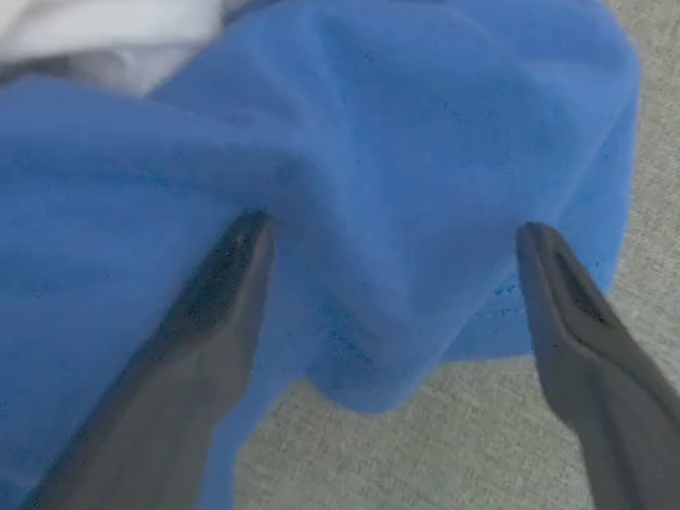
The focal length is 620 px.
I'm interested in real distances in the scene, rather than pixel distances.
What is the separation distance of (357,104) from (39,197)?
0.047 meters

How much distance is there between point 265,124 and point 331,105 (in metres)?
0.011

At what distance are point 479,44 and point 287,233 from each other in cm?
4.3

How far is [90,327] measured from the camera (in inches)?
3.47

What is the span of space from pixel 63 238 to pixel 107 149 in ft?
0.044

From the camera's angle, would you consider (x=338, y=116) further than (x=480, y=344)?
No

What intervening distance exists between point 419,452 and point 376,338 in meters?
0.042

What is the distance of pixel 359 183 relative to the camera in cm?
9.6

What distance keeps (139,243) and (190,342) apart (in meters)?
0.018

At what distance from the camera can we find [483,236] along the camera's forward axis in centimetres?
10.2

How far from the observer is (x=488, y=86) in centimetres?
9.5

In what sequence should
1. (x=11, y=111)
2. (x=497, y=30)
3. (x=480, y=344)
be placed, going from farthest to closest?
(x=480, y=344), (x=497, y=30), (x=11, y=111)

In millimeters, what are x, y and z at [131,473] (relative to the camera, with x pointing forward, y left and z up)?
(68, 21, -22)

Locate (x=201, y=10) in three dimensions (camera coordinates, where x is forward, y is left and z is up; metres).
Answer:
(0.091, 0.021, 0.037)

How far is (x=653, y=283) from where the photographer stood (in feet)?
0.467

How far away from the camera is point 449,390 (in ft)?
0.451

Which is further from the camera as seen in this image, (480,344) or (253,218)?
(480,344)

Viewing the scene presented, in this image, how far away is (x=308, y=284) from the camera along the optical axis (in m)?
0.104

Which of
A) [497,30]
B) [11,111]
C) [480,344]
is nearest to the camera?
[11,111]

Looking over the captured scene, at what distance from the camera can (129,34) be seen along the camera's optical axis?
0.085 metres

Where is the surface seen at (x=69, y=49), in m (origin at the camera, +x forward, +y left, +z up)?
(0.083, 0.037, 0.028)

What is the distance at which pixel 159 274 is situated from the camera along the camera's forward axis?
91mm
